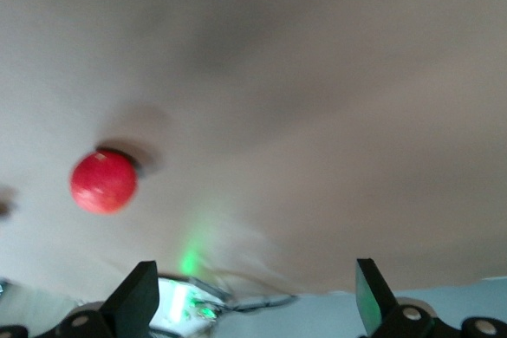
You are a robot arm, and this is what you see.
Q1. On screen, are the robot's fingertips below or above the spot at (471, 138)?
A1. In the picture, the robot's fingertips are below the spot at (471, 138).

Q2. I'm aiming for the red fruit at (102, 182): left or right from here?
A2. Left, judging by the image.

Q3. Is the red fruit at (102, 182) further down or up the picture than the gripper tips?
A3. The red fruit at (102, 182) is further up in the picture.

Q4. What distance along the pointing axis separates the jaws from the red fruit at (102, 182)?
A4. Around 22.3 centimetres to go.

